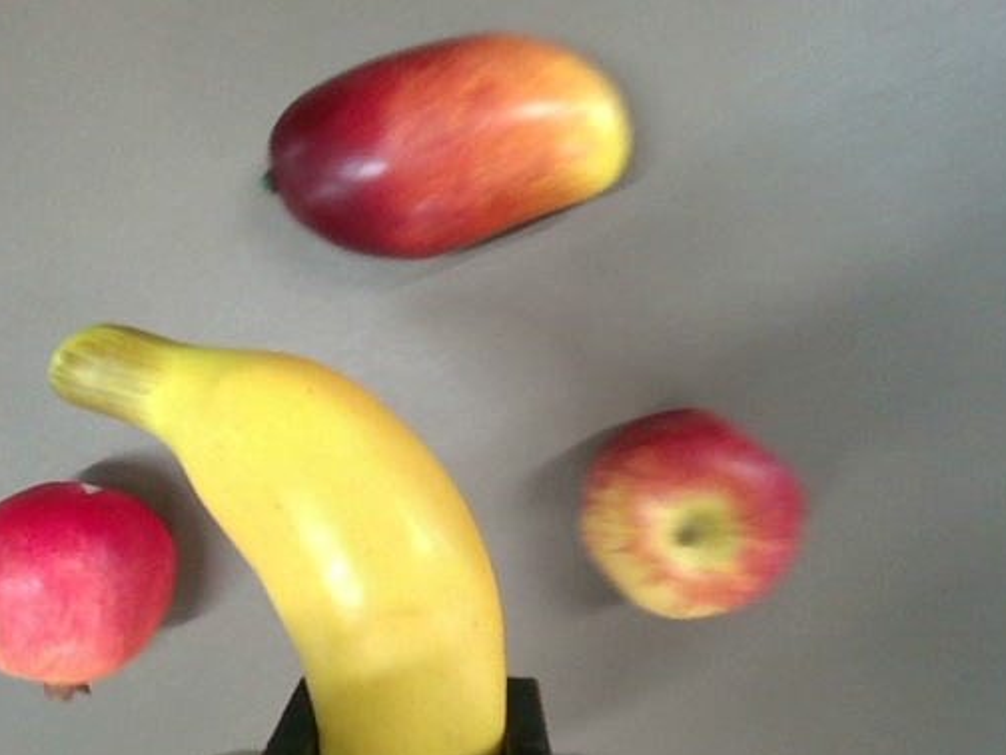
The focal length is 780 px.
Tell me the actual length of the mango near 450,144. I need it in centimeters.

I make the mango near 450,144 about 12 cm.

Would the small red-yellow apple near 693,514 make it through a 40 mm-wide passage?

no

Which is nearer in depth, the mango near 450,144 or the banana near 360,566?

The banana is nearer.

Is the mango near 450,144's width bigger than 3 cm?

yes

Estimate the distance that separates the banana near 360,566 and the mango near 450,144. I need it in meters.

The distance is about 0.16 m.

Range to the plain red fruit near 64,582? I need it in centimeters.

About 28 cm.

